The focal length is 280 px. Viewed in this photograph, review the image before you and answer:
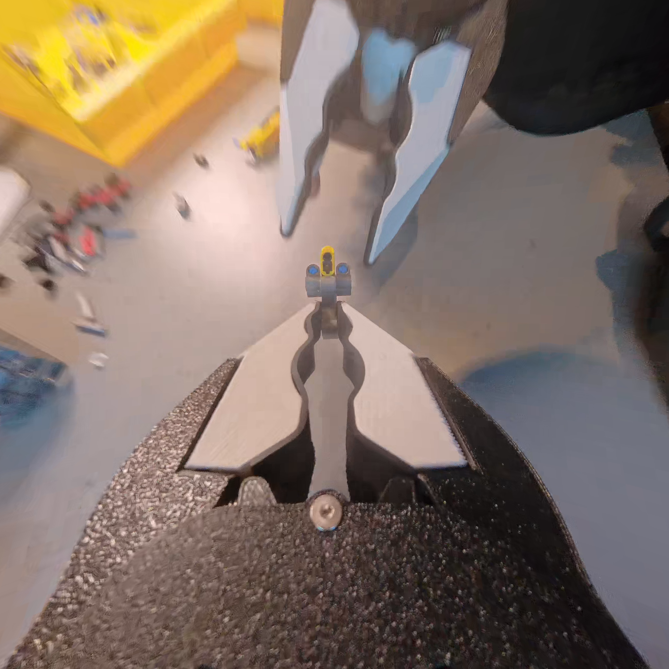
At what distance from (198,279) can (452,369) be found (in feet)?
0.627

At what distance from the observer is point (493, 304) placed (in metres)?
0.188

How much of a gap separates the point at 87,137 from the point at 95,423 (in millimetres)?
219

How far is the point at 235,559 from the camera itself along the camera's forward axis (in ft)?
0.151

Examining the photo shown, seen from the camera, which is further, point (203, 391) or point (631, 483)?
point (631, 483)

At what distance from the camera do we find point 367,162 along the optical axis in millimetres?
244

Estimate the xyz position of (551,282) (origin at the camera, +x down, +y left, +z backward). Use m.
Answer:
(-0.036, -0.147, -0.191)

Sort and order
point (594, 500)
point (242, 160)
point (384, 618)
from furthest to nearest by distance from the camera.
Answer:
point (242, 160) → point (594, 500) → point (384, 618)

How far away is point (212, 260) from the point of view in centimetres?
21.7

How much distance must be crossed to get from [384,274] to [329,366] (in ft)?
0.257

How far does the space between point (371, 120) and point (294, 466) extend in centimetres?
20.5

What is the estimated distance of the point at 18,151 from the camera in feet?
0.928

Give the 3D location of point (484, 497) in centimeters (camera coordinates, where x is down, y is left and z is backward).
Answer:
(3.4, -3.1, -5.8)

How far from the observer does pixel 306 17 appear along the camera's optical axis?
4.86 inches

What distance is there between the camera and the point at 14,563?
15.2 centimetres

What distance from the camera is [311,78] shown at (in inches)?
4.99

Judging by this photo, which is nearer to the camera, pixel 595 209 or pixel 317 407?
pixel 317 407
